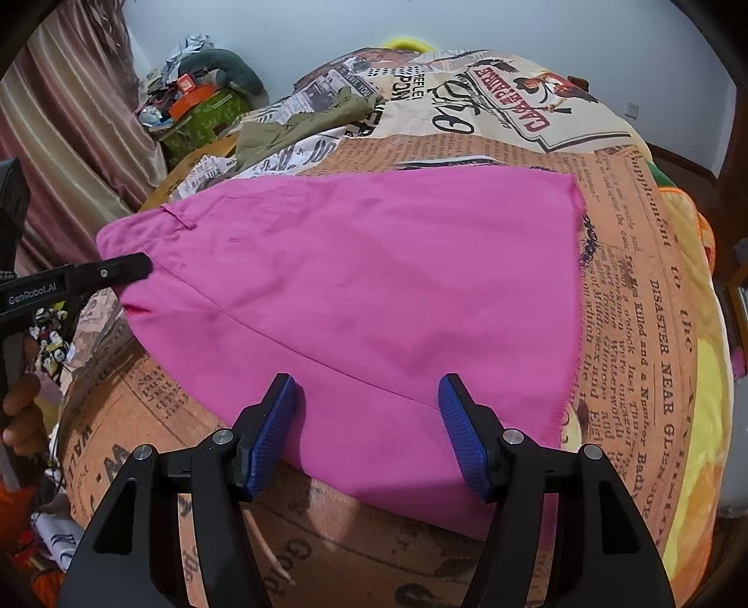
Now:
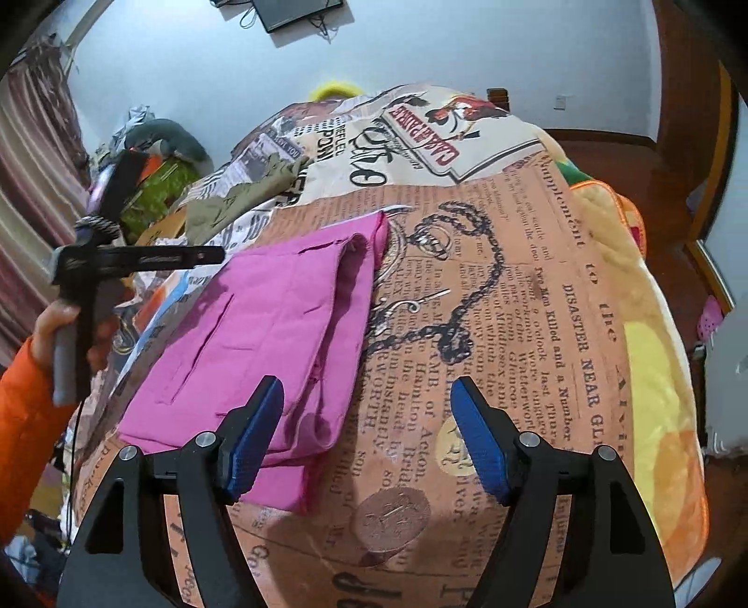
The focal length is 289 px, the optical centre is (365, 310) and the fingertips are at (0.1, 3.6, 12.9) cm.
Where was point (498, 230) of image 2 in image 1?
[590, 207]
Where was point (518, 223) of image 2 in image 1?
[609, 206]
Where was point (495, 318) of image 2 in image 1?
[593, 296]
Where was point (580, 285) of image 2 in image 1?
[665, 285]
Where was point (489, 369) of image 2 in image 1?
[587, 349]
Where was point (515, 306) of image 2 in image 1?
[610, 288]
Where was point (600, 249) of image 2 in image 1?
[682, 257]
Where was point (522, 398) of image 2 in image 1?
[611, 390]
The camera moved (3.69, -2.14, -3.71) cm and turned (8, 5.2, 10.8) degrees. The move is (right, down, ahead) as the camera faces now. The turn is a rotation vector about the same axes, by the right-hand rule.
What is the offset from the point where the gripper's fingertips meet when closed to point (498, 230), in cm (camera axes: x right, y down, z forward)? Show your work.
In image 1: (590, 207)
Lens distortion: too large to triangulate
Estimated depth ≈ 26.5 cm
Right of the camera ≈ 13.7 cm
Down from the camera ≈ -8.2 cm
From the fingertips = (right, down, depth) - fingertips = (13.7, -8.2, 26.5) - (0.1, 3.6, 12.9) = (13.6, -11.8, 13.6) cm
Would the fingertips close on that exact spot? no
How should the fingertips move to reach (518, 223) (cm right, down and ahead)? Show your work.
In image 1: (609, 206)
Lens distortion: too large to triangulate
Estimated depth ≈ 26.0 cm
Right of the camera ≈ 15.9 cm
Down from the camera ≈ -9.0 cm
From the fingertips = (right, down, depth) - fingertips = (15.9, -9.0, 26.0) - (0.1, 3.6, 12.9) = (15.8, -12.6, 13.1) cm
Would the fingertips close on that exact spot? no
